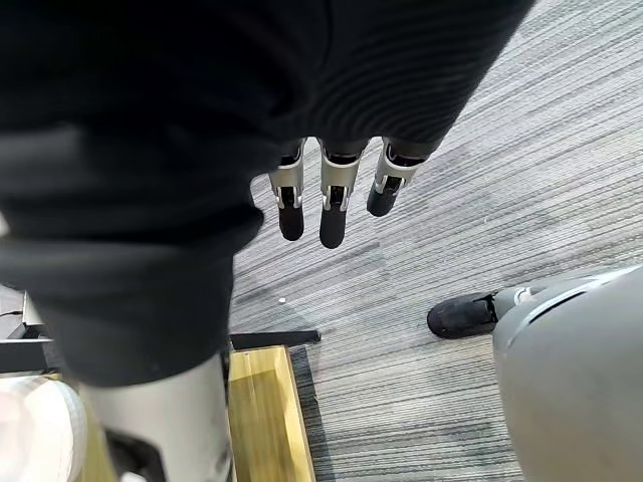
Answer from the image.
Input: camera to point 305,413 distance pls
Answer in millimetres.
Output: 630 millimetres from the camera.
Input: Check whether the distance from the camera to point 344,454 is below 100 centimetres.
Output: Yes
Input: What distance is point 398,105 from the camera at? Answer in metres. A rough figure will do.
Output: Around 0.07 metres.
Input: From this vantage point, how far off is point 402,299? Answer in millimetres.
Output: Close to 570 millimetres.
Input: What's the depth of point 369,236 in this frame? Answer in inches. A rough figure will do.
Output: Around 25 inches.
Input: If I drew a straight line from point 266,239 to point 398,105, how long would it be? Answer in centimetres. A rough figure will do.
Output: Roughly 71 centimetres in a straight line.
